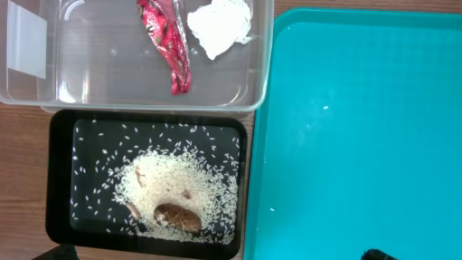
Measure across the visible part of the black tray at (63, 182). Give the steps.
Physical size: about 27.3 cm
Edges: (48, 179), (247, 190)
Size in the image = sqrt((247 - 48)^2 + (190 - 179)^2) = 199 px
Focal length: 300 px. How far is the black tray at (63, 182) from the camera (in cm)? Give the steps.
Depth = focal length * physical size / size in the image = 300 * 27.3 / 199 = 41.2 cm
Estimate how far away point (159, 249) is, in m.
0.413
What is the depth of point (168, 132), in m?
0.418
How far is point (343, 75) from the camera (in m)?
0.392
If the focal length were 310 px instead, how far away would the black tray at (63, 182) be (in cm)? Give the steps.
Depth = focal length * physical size / size in the image = 310 * 27.3 / 199 = 42.5 cm
